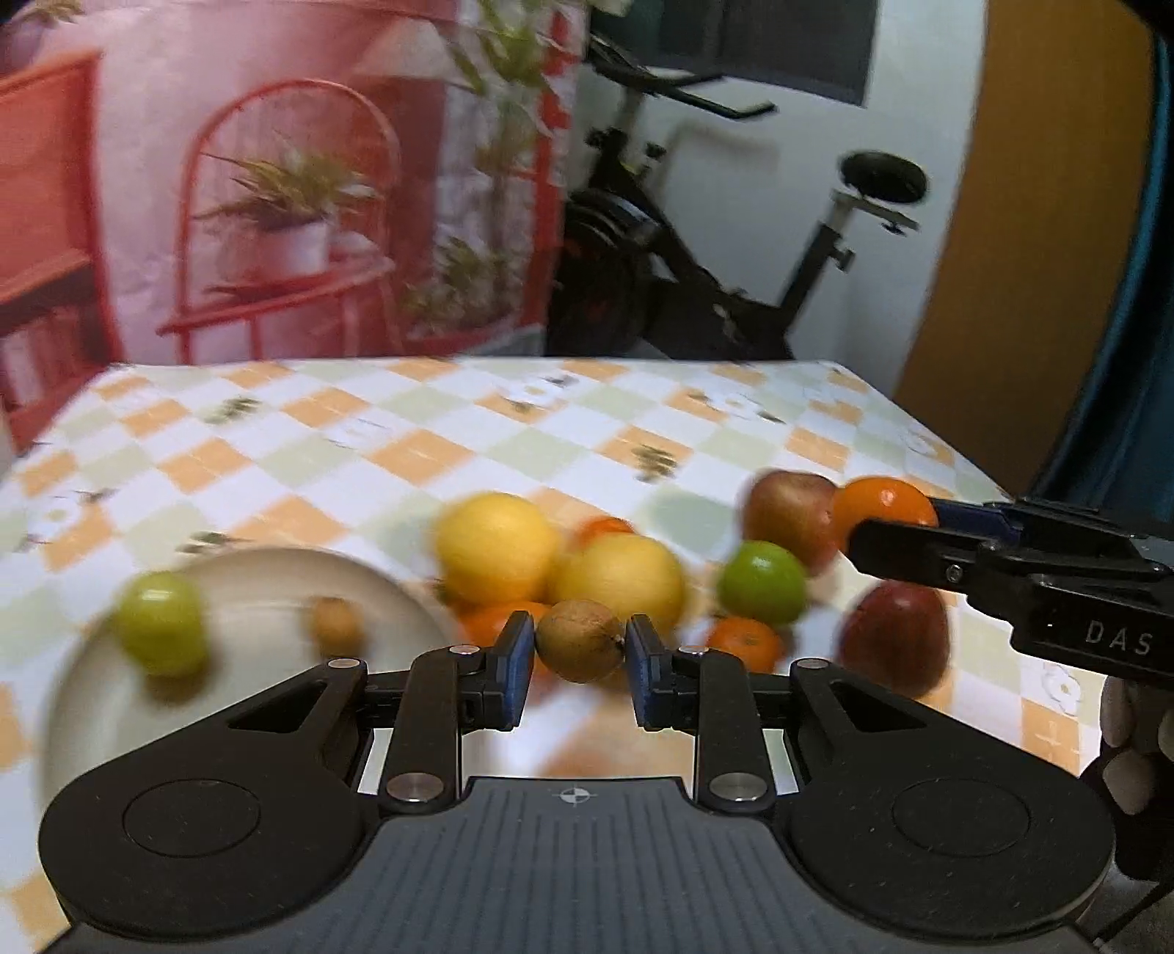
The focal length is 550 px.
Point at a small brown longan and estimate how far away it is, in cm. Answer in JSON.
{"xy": [580, 640], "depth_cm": 14.9}
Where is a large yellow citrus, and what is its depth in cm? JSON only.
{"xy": [624, 576], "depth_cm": 22.2}
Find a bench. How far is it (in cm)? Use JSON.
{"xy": [411, 455], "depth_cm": 36.3}
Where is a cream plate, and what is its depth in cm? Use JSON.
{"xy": [242, 580], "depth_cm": 22.8}
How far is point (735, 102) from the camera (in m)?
1.196
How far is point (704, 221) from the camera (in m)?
1.415
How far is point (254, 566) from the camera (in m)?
0.231
